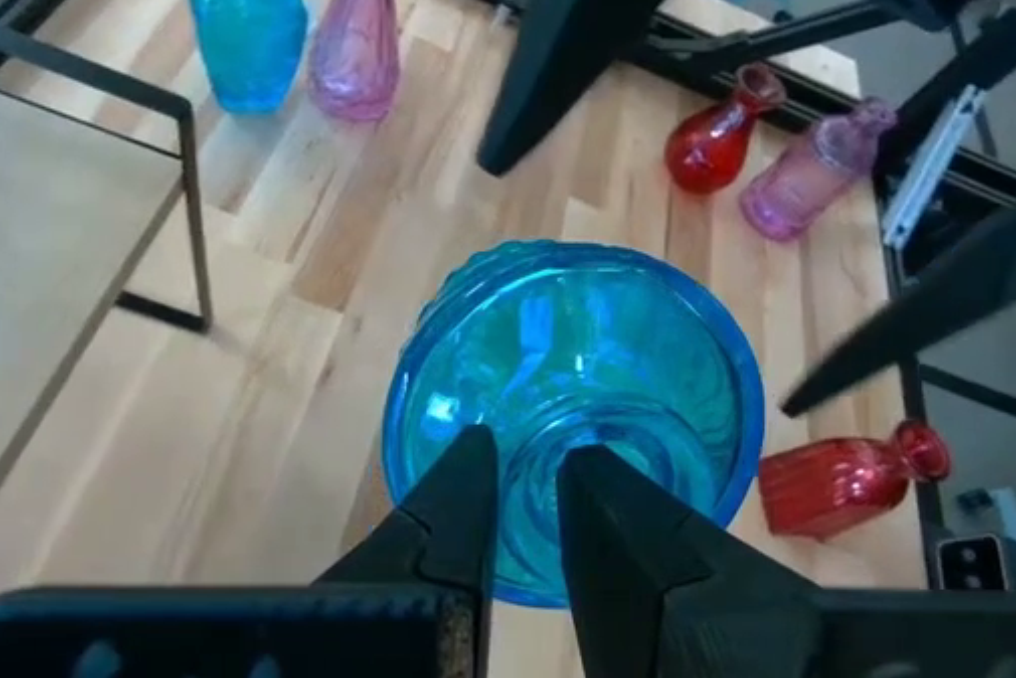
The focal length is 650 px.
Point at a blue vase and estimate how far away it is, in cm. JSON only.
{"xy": [248, 9], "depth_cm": 40.4}
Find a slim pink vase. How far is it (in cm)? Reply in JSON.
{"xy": [355, 67], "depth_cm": 47.3}
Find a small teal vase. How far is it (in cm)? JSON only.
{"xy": [574, 349], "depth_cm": 10.9}
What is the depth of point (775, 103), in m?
0.510
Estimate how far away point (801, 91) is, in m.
0.685
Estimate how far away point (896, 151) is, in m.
0.658
